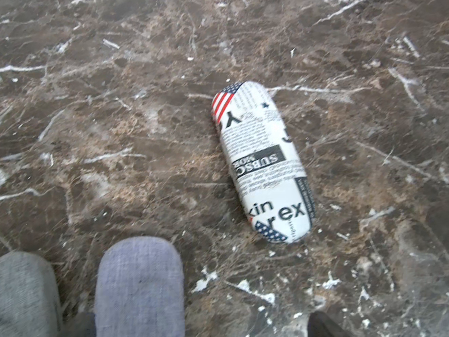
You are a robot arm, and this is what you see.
<question>Pulling the darker grey case at x=3, y=325 to centre it in the picture: is the trailing edge its left or right side?</question>
<answer>left</answer>
<question>Rotate the picture 90 degrees clockwise: which edge, bottom or top, is the darker grey case at x=3, y=325 now closer to?</question>
<answer>top</answer>
